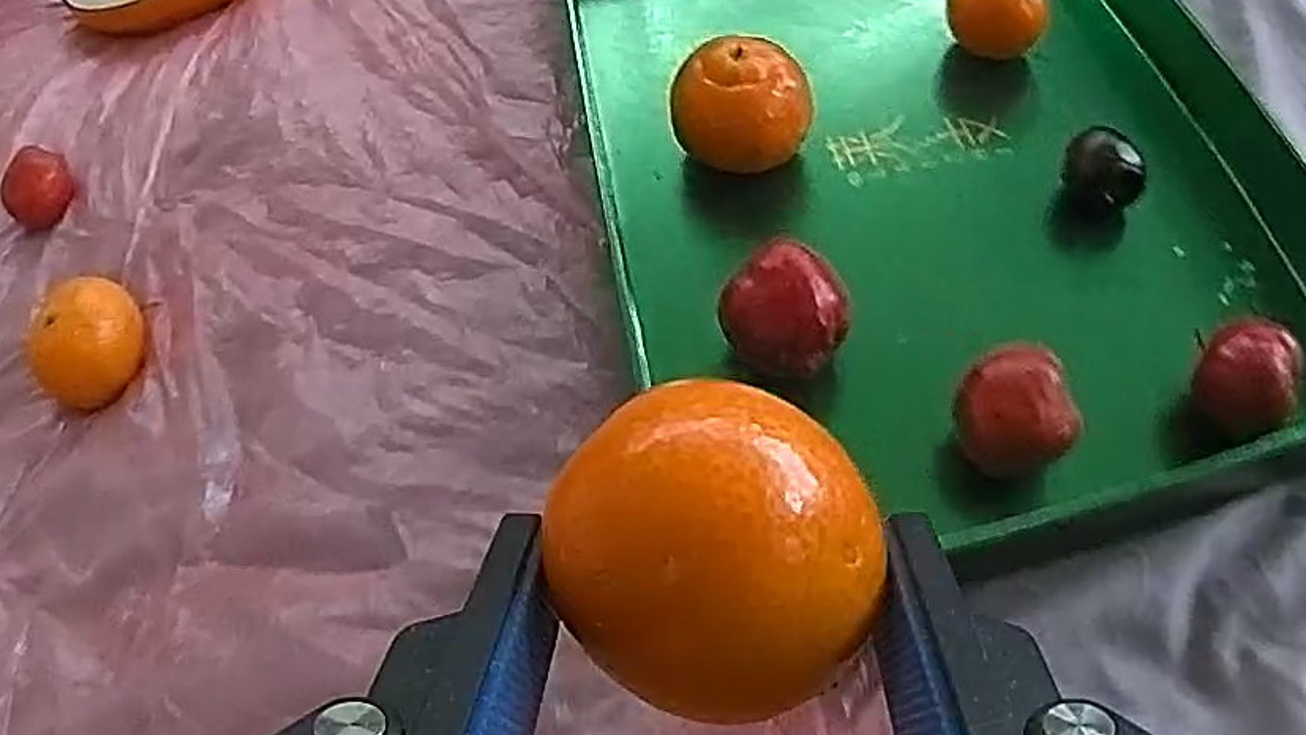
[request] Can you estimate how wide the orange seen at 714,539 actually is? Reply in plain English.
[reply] Edge to edge, the orange seen at 714,539 spans 3.8cm.
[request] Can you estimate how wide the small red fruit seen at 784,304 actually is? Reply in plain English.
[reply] Width-wise, the small red fruit seen at 784,304 comes in at 3.4cm.
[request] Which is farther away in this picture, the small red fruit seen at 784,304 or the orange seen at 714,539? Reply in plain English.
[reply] Of the small red fruit seen at 784,304 and the orange seen at 714,539, the one sitting further away is the small red fruit.
